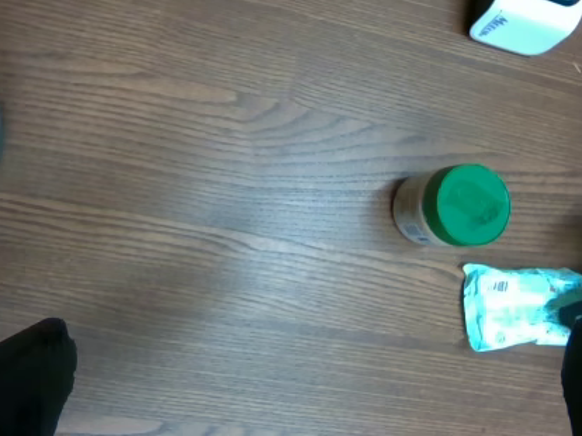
**Question:** If the robot turns its camera a little to the right, does the jar move toward the middle of the view?
**Answer:** yes

**Question:** Pushing the jar from its left side in the image, would it travel toward the edge or the middle of the photo?
**Answer:** the edge

